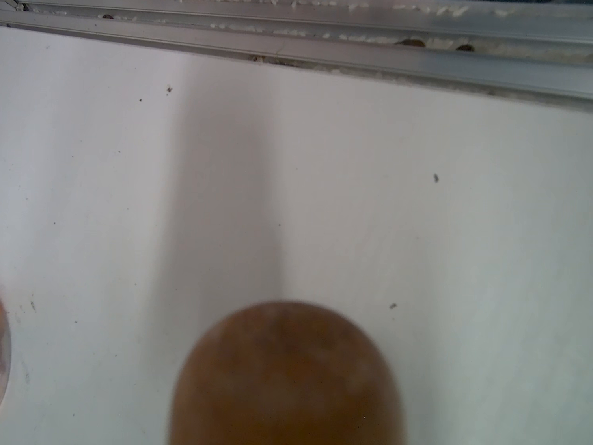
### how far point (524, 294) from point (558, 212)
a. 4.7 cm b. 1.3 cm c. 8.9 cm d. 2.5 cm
d

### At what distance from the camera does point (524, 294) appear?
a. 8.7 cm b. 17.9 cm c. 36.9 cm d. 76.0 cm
a

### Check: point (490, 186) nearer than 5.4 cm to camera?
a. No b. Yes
a

